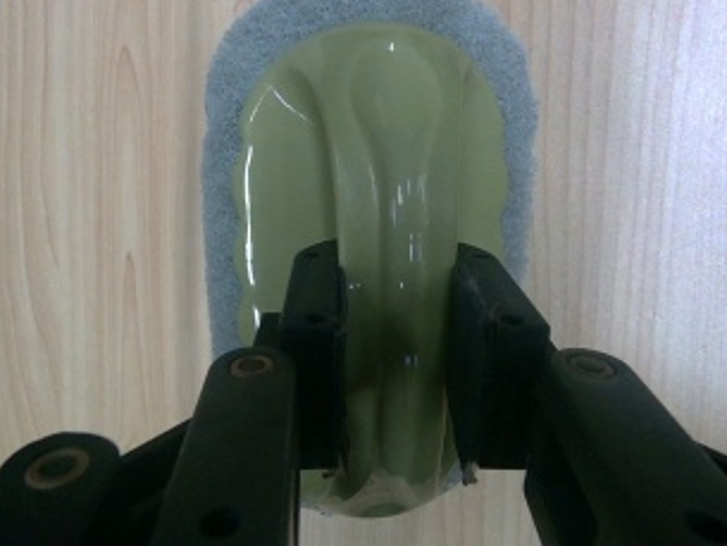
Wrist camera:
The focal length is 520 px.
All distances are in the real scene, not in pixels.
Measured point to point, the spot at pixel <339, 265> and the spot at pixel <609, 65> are 0.144 meters apart.
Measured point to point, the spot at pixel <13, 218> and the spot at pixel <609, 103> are 0.285 meters apart.
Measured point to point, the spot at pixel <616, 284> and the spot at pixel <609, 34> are 0.088 meters apart.
